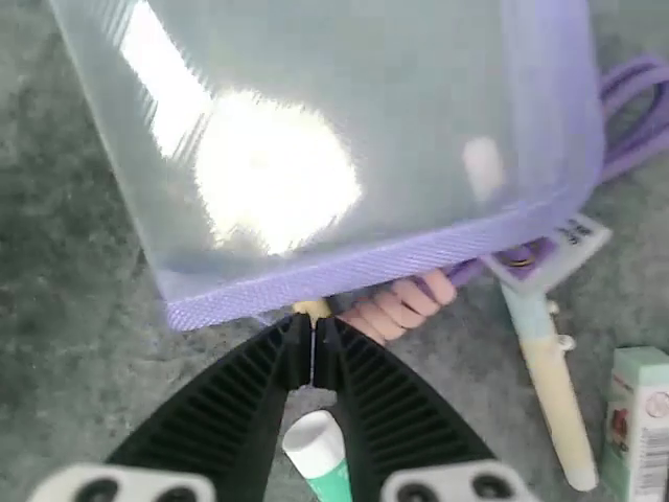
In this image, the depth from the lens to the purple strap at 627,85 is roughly 6 inches.
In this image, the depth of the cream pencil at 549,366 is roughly 7 inches.
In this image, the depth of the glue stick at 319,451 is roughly 6 inches.
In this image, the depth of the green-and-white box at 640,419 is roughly 7 inches.
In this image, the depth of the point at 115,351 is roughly 6 inches.
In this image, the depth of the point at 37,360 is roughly 6 inches.
